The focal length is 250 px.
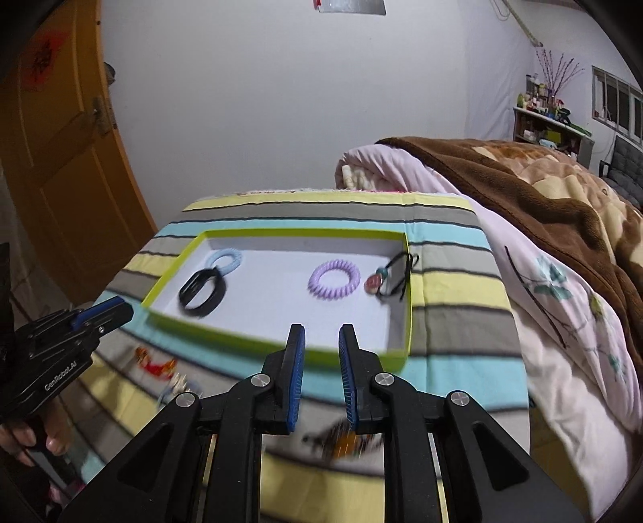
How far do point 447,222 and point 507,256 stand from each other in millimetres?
132

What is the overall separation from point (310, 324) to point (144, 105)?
139.7 cm

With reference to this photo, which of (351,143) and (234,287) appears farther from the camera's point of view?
(351,143)

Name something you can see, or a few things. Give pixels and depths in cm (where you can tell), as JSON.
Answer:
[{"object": "lime-green tray", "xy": [241, 341], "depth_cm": 19.8}, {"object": "black band", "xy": [203, 294]}, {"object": "bead", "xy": [373, 283], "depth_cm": 24.5}, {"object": "pale blue coil band", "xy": [227, 258]}, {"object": "purple coil band", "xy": [334, 280]}]

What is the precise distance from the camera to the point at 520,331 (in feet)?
0.949

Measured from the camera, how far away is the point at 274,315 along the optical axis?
243 mm

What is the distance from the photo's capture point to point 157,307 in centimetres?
25.1

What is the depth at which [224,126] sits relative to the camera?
41.33 inches

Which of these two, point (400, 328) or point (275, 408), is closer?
point (275, 408)

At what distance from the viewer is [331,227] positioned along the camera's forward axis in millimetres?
353

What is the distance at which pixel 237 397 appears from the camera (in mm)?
68

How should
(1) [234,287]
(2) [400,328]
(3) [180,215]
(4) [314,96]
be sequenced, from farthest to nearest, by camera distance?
(4) [314,96] > (3) [180,215] > (1) [234,287] > (2) [400,328]

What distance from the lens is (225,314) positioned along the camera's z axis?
0.251 m

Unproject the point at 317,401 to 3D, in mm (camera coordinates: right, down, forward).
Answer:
(-2, 103, 174)

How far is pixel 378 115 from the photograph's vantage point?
1.209 m

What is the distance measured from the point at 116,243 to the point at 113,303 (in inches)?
44.54

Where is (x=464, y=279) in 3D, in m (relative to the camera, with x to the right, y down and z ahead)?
(0.157, 0.011, 0.237)

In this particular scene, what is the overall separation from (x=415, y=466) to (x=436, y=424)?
26 mm
